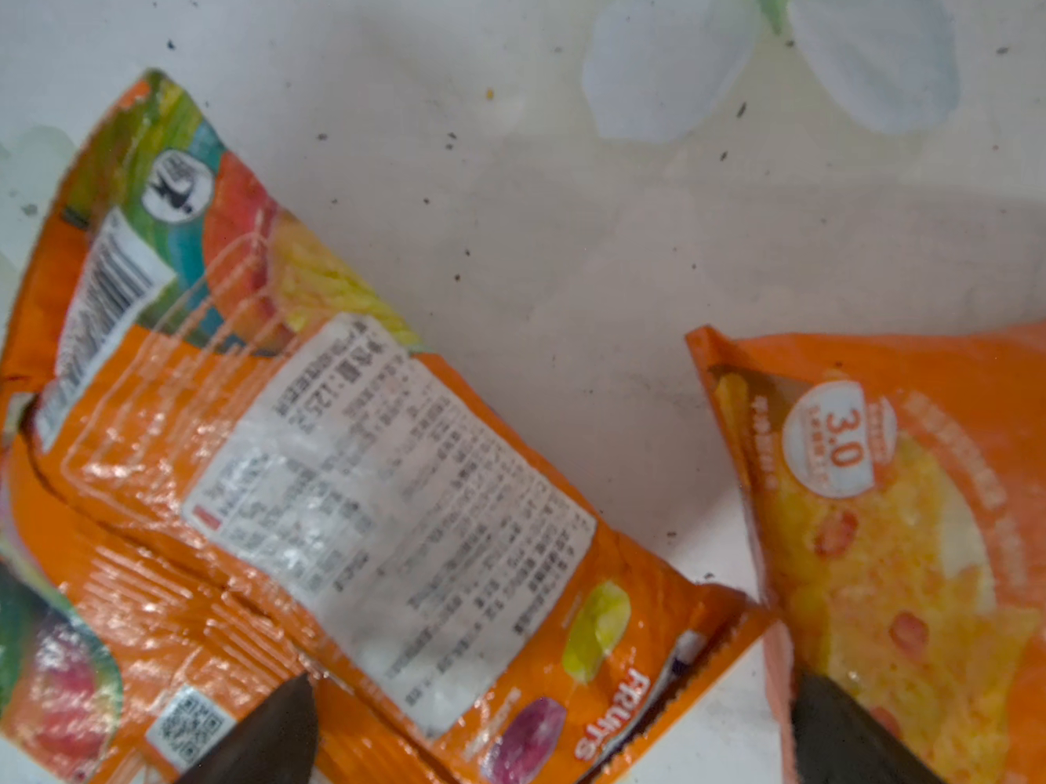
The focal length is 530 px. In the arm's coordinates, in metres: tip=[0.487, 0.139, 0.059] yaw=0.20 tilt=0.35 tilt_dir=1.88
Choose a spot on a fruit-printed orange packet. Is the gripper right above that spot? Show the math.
Fruit-printed orange packet: at (258, 501)
Spot straight below the gripper: (555, 589)
Gap right in the picture ~ -0.043 m
Gap up in the picture ~ 0.039 m
Picture right, in the arm's axes = (cos(yaw), sin(yaw)) = (cos(0.20), sin(0.20)) = (0.980, 0.199)
Picture up, in the arm's axes = (-sin(yaw), cos(yaw)) = (-0.199, 0.980)
Move = gap right * picture right + gap up * picture up = -0.043 * (0.980, 0.199) + 0.039 * (-0.199, 0.980) = (-0.050, 0.030) m
Goal = tip + move = (0.487, 0.139) + (-0.050, 0.030) = (0.437, 0.169) m
Length of the move = sqrt((-0.050)**2 + 0.030**2) = 0.058 m
Lined up (within 0.02 m)? 0.058 >= 0.02, so no
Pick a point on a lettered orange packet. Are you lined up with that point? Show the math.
Lettered orange packet: at (1036, 504)
Spot straight below the gripper: (555, 589)
Gap right in the picture ~ 0.087 m
Gap up in the picture ~ 0.034 m
Picture right, in the arm's axes = (cos(yaw), sin(yaw)) = (cos(0.20), sin(0.20)) = (0.980, 0.199)
Picture up, in the arm's axes = (-sin(yaw), cos(yaw)) = (-0.199, 0.980)
Move = gap right * picture right + gap up * picture up = 0.087 * (0.980, 0.199) + 0.034 * (-0.199, 0.980) = (0.078, 0.051) m
Goal = tip + move = (0.487, 0.139) + (0.078, 0.051) = (0.565, 0.190) m
Length of the move = sqrt(0.078**2 + 0.051**2) = 0.093 m
Lined up (within 0.02 m)? 0.093 >= 0.02, so no
